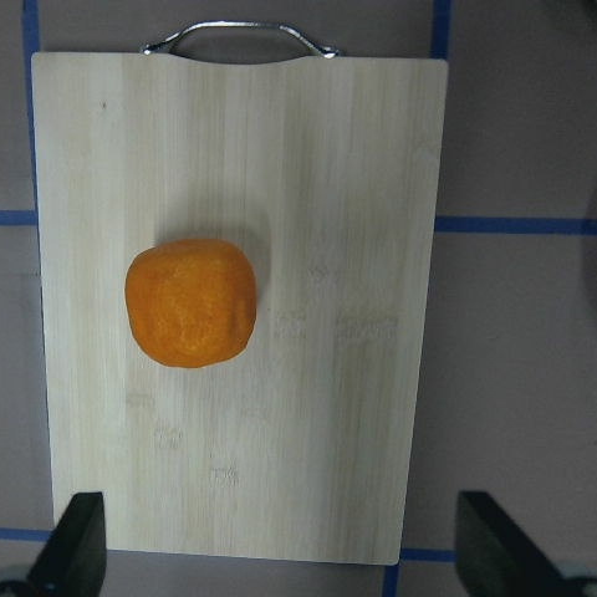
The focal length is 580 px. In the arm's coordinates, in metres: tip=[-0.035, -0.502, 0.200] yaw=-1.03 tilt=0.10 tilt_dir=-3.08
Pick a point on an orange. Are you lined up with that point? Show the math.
Orange: pixel (190, 286)
Going straight down, the gripper lands at: (268, 320)
Gap right in the image ≈ -0.041 m
Gap up in the image ≈ 0.035 m
Image right, in the arm's axes = (cos(yaw), sin(yaw)) = (cos(-1.03), sin(-1.03)) = (0.515, -0.857)
Image up, in the arm's axes = (-sin(yaw), cos(yaw)) = (0.857, 0.515)
Move = gap right · image right + gap up · image up = -0.041 · (0.515, -0.857) + 0.035 · (0.857, 0.515) = (0.009, 0.053) m
Goal = tip + move = (-0.035, -0.502) + (0.009, 0.053) = (-0.026, -0.449) m
Distance to move = √(0.009² + 0.053²) = 0.054 m
Lined up (within 0.02 m)? 0.054 ≥ 0.02, so no
